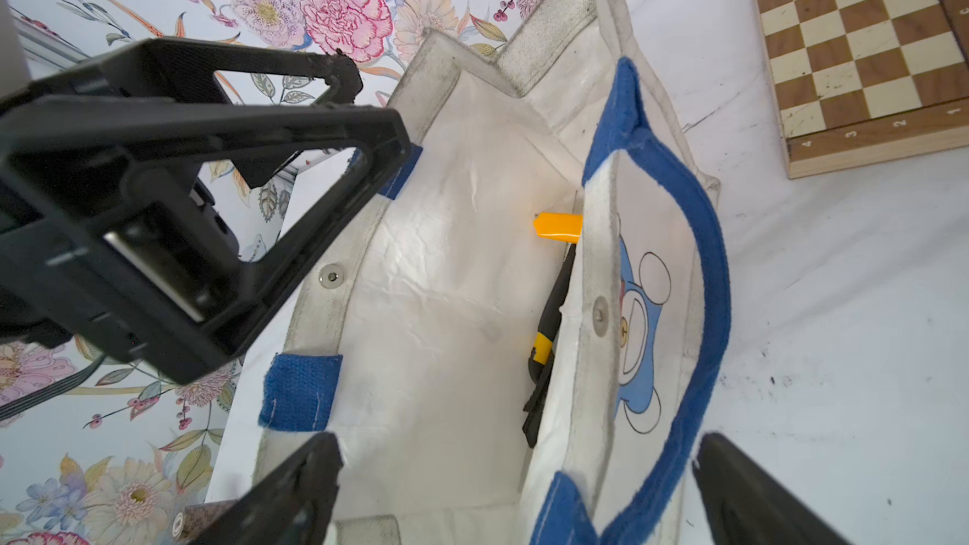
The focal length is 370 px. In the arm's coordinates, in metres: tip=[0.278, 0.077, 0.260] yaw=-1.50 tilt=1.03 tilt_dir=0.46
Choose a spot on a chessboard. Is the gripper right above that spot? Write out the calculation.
Chessboard: at (896, 78)
Going straight down, the gripper lands at: (580, 454)
Error right in the image ≈ 0.187 m
Error up in the image ≈ 0.224 m
Image right, in the arm's axes = (cos(yaw), sin(yaw)) = (cos(-1.50), sin(-1.50)) = (0.071, -0.997)
Image up, in the arm's axes = (-sin(yaw), cos(yaw)) = (0.997, 0.071)
Move = error right × image right + error up × image up = 0.187 × (0.071, -0.997) + 0.224 × (0.997, 0.071) = (0.237, -0.171) m
Target = tip + move = (0.278, 0.077) + (0.237, -0.171) = (0.515, -0.094) m
Length of the move = √(0.237² + (-0.171)²) = 0.292 m
Lined up (within 0.02 m)? 0.292 ≥ 0.02, so no
